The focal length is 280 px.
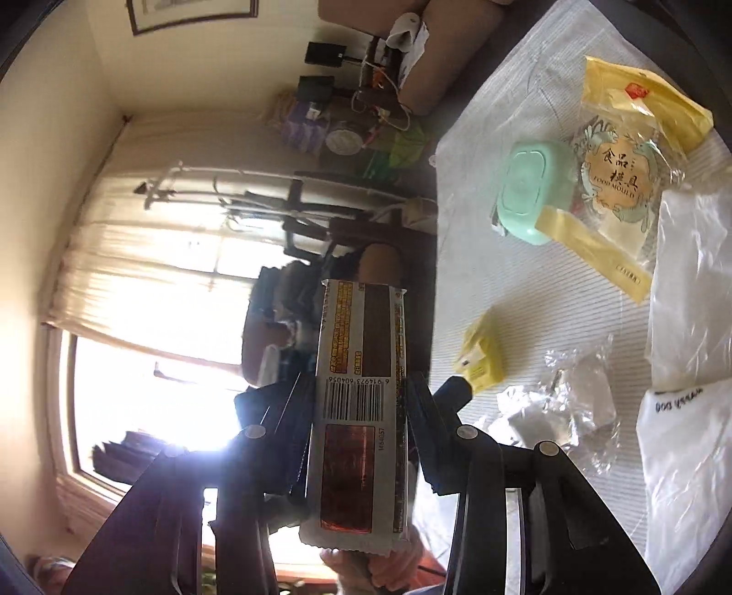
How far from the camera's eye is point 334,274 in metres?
1.109

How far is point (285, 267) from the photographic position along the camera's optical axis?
1.221 meters

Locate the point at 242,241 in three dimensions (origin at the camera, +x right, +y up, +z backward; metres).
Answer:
(-0.714, 0.380, -1.594)

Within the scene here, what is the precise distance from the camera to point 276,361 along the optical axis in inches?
40.50

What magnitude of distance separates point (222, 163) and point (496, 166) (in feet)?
6.106

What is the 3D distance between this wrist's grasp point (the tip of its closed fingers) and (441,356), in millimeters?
384

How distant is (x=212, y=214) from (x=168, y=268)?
18.76 inches

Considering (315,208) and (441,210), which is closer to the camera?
(441,210)

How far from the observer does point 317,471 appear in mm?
98

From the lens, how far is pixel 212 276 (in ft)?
5.144

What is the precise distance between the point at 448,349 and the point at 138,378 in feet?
10.752

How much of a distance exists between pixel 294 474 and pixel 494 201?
1.390 feet

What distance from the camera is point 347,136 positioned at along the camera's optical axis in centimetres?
152.0

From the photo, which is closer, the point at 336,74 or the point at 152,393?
the point at 336,74

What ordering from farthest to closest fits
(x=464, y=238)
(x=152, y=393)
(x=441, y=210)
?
(x=152, y=393), (x=441, y=210), (x=464, y=238)

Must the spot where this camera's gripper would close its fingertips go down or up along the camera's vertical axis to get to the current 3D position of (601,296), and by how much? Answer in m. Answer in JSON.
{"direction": "up", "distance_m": 0.043}

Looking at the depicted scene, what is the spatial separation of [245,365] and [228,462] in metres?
1.471

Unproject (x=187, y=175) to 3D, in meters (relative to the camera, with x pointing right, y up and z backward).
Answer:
(-0.948, 0.709, -1.237)

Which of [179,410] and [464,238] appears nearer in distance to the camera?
[464,238]

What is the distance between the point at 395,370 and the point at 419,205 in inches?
49.53

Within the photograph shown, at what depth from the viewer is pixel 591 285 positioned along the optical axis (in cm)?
20.2

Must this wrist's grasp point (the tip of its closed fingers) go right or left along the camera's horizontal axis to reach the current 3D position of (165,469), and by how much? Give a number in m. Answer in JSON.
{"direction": "left", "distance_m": 0.058}

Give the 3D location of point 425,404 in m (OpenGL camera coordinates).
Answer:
(0.024, -0.037, -0.097)

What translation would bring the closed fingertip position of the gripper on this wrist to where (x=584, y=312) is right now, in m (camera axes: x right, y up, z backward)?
(0.216, 0.028, -0.079)

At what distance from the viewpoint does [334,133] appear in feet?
4.976

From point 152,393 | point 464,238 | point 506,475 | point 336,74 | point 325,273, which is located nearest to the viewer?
point 506,475

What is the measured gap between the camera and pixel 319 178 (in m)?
1.275
